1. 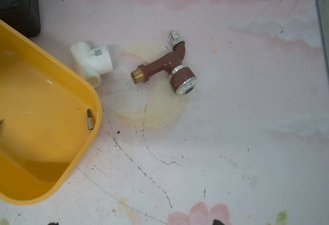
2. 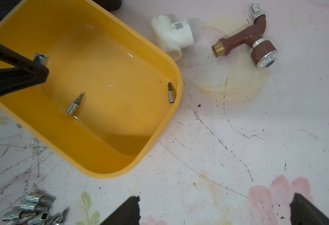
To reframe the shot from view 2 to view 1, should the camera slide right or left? right
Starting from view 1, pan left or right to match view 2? left
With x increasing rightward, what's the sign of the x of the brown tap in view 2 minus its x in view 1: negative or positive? positive
